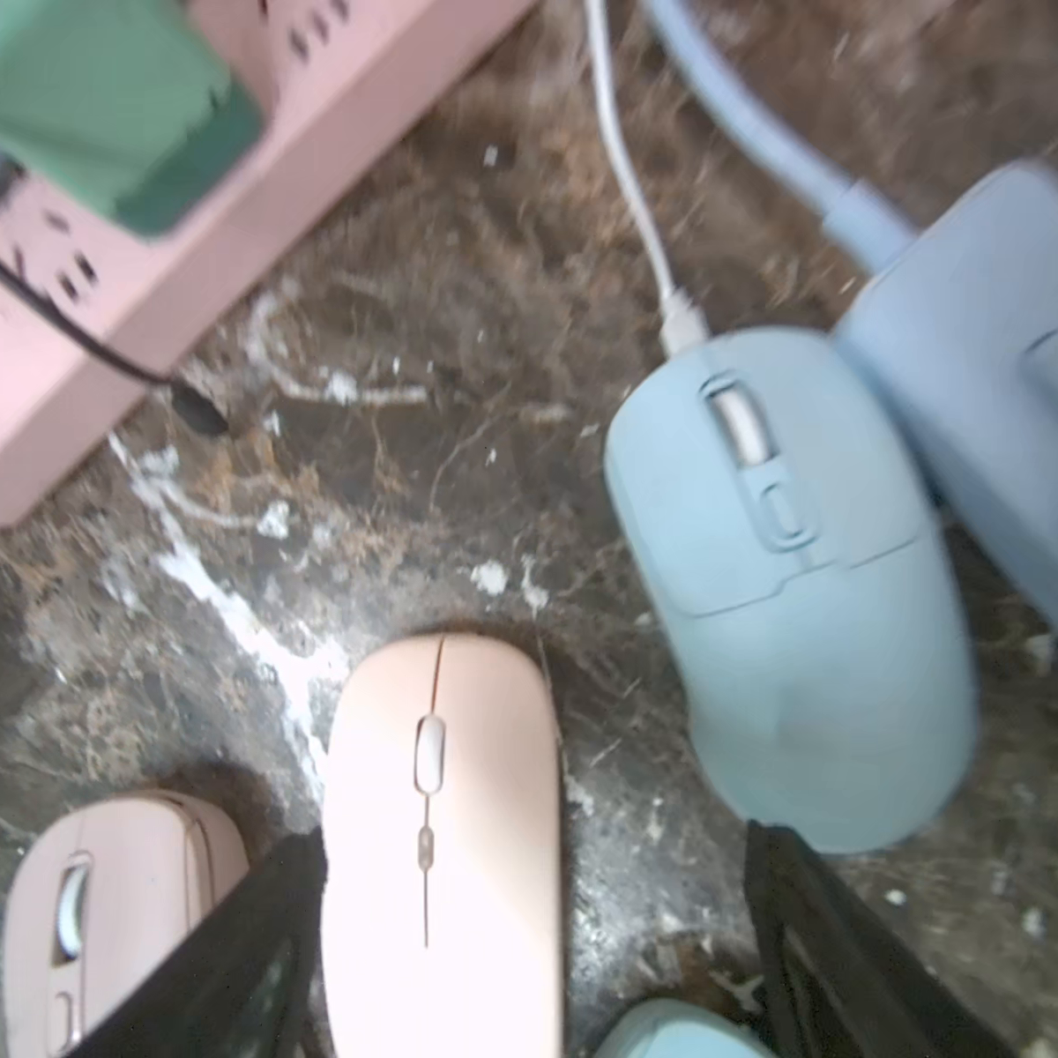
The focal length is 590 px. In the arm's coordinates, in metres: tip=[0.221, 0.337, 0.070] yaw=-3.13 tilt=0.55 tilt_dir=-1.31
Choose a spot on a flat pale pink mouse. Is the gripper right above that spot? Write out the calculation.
Flat pale pink mouse: at (444, 804)
Spot straight below the gripper: (566, 773)
Offset right in the picture ≈ -0.027 m
Offset up in the picture ≈ -0.006 m
Picture right, in the arm's axes = (cos(yaw), sin(yaw)) = (cos(-3.13), sin(-3.13)) = (-1.000, -0.012)
Picture up, in the arm's axes = (-sin(yaw), cos(yaw)) = (0.012, -1.000)
Move = offset right × picture right + offset up × picture up = -0.027 × (-1.000, -0.012) + (-0.006) × (0.012, -1.000) = (0.027, 0.006) m
New position = tip + move = (0.221, 0.337) + (0.027, 0.006) = (0.248, 0.343) m
Length of the move = √(0.027² + 0.006²) = 0.028 m
Lined up (within 0.02 m)? 0.028 ≥ 0.02, so no
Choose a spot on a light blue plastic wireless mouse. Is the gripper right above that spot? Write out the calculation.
Light blue plastic wireless mouse: at (793, 597)
Spot straight below the gripper: (566, 773)
Offset right in the picture ≈ 0.045 m
Offset up in the picture ≈ 0.039 m
Picture right, in the arm's axes = (cos(yaw), sin(yaw)) = (cos(-3.13), sin(-3.13)) = (-1.000, -0.012)
Picture up, in the arm's axes = (-sin(yaw), cos(yaw)) = (0.012, -1.000)
Move = offset right × picture right + offset up × picture up = 0.045 × (-1.000, -0.012) + 0.039 × (0.012, -1.000) = (-0.045, -0.040) m
New position = tip + move = (0.221, 0.337) + (-0.045, -0.040) = (0.176, 0.297) m
Length of the move = √((-0.045)² + (-0.040)²) = 0.060 m
Lined up (within 0.02 m)? 0.060 ≥ 0.02, so no
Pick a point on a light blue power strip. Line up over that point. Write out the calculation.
Light blue power strip: at (1048, 368)
Spot straight below the gripper: (566, 773)
Offset right in the picture ≈ 0.094 m
Offset up in the picture ≈ 0.080 m
Picture right, in the arm's axes = (cos(yaw), sin(yaw)) = (cos(-3.13), sin(-3.13)) = (-1.000, -0.012)
Picture up, in the arm's axes = (-sin(yaw), cos(yaw)) = (0.012, -1.000)
Move = offset right × picture right + offset up × picture up = 0.094 × (-1.000, -0.012) + 0.080 × (0.012, -1.000) = (-0.093, -0.081) m
New position = tip + move = (0.221, 0.337) + (-0.093, -0.081) = (0.128, 0.256) m
Length of the move = √((-0.093)² + (-0.081)²) = 0.123 m
Lined up to begin with (within 0.02 m)? 0.123 ≥ 0.02, so no
